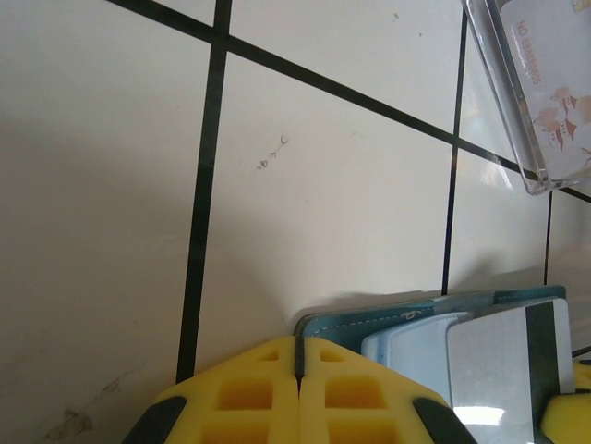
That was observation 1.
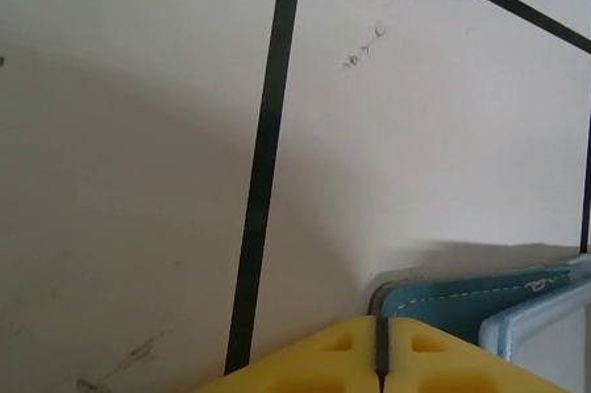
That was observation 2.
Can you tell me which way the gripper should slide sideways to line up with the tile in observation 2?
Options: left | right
right
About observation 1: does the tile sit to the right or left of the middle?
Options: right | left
right
